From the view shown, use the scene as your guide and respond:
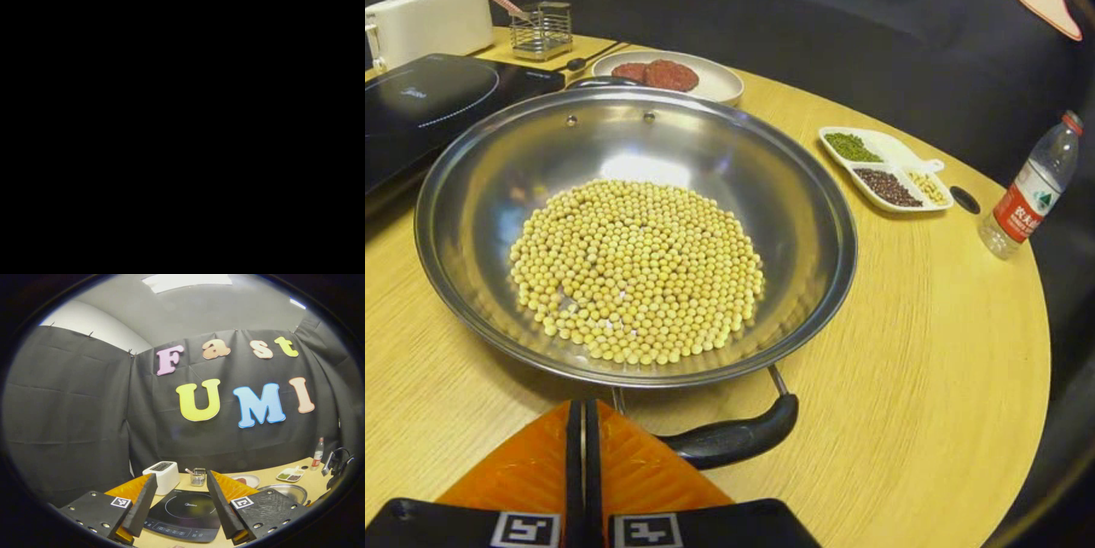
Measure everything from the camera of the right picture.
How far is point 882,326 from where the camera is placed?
0.30 metres

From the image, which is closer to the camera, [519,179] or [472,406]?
[472,406]

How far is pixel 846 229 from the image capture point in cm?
24.9

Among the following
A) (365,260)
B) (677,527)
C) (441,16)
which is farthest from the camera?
(441,16)

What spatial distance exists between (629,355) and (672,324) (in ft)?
0.12

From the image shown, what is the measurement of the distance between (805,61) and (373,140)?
664 mm

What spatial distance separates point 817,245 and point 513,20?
602mm

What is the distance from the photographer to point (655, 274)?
258 mm

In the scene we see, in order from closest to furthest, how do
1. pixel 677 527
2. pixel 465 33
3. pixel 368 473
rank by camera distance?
pixel 677 527, pixel 368 473, pixel 465 33

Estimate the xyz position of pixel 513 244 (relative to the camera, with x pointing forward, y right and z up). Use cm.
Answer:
(23.4, -14.7, 2.2)

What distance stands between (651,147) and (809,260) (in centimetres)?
17.0

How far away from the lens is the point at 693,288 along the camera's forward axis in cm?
25.9

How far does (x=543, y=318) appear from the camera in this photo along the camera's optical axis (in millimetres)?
213

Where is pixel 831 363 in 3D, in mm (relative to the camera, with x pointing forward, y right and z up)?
(270, 78, -71)

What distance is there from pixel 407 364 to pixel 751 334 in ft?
0.71

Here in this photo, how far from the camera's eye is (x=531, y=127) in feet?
0.82

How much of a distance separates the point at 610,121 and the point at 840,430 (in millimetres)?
320

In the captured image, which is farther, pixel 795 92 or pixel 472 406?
pixel 795 92

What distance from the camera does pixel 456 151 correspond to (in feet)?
0.64

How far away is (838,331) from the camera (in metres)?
0.29

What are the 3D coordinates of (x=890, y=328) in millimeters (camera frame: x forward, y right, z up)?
(307, 139, -51)

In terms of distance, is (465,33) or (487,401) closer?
(487,401)

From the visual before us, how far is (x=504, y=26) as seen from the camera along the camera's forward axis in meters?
0.59
